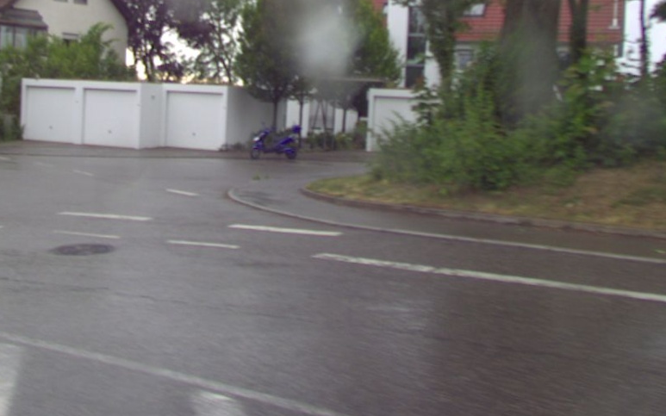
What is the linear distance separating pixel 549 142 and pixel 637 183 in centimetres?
136

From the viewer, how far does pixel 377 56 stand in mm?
42453

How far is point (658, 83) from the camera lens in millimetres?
12389

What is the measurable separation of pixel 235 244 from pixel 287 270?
1.49 m

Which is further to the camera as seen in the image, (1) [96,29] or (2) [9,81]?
(1) [96,29]

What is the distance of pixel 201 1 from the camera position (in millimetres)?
49118

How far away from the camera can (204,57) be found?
56.3 meters

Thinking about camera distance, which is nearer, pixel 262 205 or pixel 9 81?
pixel 262 205

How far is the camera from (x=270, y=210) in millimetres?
12826

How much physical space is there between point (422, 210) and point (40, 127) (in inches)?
1057

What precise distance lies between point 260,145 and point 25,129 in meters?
11.1

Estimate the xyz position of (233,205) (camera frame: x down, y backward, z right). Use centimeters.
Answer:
(-5, -1407, -165)

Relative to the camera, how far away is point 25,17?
42.4 m

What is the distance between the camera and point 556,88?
14.4m

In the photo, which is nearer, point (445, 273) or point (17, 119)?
point (445, 273)

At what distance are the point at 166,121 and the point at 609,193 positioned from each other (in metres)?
25.9

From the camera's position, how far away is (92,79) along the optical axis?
131 ft

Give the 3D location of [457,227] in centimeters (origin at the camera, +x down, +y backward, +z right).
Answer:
(23, -1108, 150)

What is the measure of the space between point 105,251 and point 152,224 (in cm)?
216

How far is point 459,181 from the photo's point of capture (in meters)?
13.0

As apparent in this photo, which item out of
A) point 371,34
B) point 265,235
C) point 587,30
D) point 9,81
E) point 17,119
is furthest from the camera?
point 371,34

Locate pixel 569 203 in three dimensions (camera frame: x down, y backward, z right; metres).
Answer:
(-0.08, -11.28, 2.90)

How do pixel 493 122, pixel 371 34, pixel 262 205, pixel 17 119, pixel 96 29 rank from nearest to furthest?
pixel 493 122 → pixel 262 205 → pixel 17 119 → pixel 371 34 → pixel 96 29
